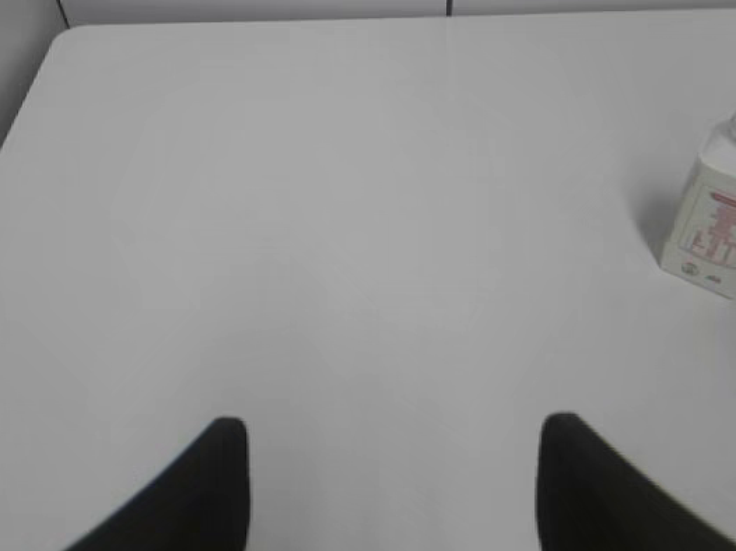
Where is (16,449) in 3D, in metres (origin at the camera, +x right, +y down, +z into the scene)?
(-0.185, 0.092, 0.370)

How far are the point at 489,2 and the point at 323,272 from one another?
388 mm

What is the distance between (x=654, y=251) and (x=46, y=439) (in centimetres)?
38.5

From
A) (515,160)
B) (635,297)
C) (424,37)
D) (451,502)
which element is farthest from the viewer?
(424,37)

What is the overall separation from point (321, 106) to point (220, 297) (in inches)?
8.26

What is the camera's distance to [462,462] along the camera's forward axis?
0.36m

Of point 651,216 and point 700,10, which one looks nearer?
point 651,216

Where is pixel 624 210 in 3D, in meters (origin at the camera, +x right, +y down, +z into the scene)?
(0.181, -0.046, 0.483)

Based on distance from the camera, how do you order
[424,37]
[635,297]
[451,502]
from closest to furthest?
[451,502], [635,297], [424,37]

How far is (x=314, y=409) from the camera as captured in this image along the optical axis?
384 millimetres

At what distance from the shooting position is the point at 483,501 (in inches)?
13.72

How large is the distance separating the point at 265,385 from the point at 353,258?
0.11m

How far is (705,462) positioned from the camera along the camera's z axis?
35.9cm

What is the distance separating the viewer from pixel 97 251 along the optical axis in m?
0.47

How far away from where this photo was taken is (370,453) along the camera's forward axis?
14.41 inches

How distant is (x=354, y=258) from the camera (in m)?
0.46

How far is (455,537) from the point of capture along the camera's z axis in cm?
33.7

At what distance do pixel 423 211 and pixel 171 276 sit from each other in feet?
0.58

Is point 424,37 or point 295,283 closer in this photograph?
point 295,283

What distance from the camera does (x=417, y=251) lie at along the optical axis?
1.512 ft

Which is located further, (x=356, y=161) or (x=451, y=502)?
(x=356, y=161)

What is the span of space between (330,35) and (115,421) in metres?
0.42

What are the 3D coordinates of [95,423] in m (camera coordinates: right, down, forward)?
(-0.148, 0.080, 0.380)
